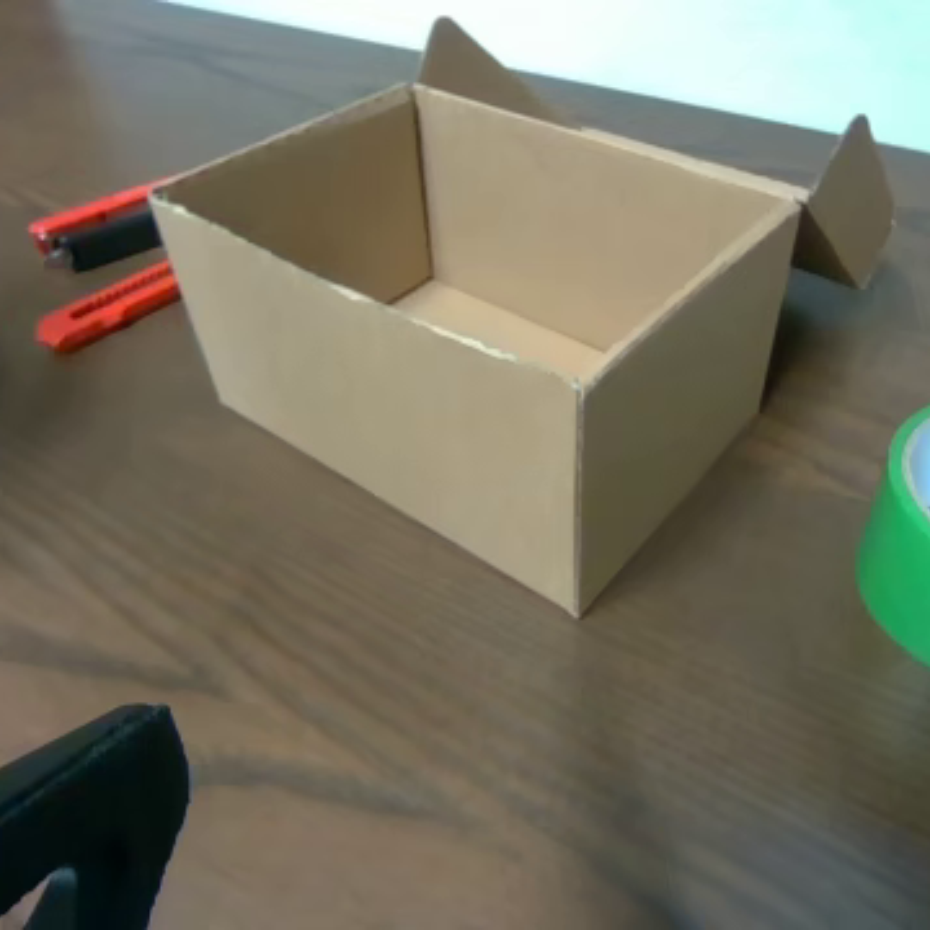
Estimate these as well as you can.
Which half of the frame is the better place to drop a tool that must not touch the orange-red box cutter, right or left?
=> right
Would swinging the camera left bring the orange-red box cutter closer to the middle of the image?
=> yes
